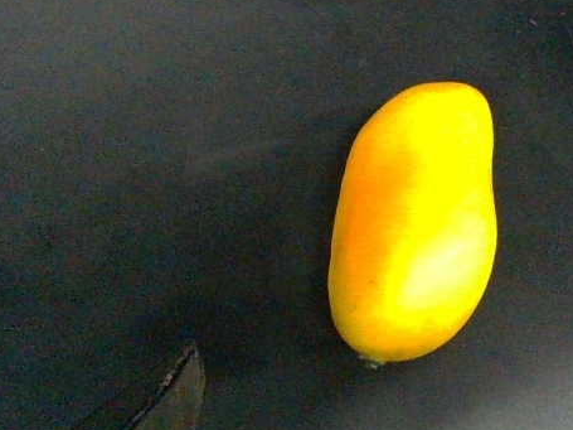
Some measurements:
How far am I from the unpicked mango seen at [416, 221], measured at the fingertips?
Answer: The distance from the fingertips to the unpicked mango seen at [416, 221] is 0.074 m.
